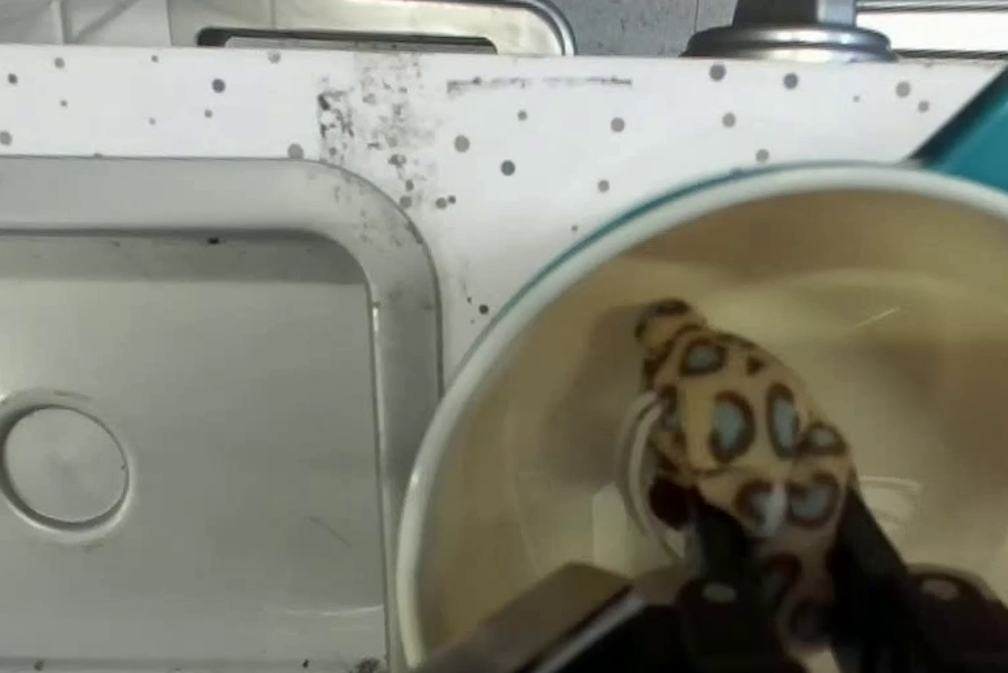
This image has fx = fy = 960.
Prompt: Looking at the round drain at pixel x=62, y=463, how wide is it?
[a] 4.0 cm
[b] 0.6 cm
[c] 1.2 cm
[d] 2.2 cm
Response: a

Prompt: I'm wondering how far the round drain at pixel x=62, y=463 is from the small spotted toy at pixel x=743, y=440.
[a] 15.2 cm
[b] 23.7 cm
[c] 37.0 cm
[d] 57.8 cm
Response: b

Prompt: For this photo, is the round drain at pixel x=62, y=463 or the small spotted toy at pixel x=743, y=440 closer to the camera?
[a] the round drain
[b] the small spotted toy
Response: b

